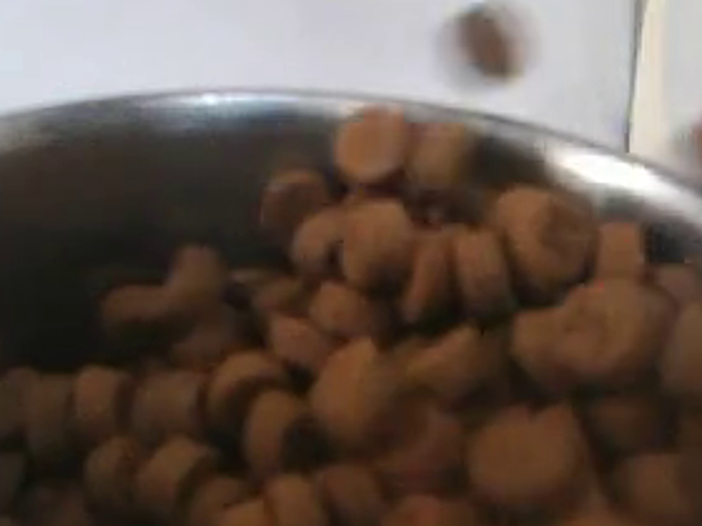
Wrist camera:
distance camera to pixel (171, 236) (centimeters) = 12.1
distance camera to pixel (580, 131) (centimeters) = 37.6
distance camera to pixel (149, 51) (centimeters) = 30.9
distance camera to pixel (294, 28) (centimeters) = 32.8
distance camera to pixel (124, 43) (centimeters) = 30.5
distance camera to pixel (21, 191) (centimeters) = 11.4
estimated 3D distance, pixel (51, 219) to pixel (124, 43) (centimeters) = 19.8
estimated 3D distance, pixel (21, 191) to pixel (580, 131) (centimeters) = 28.3
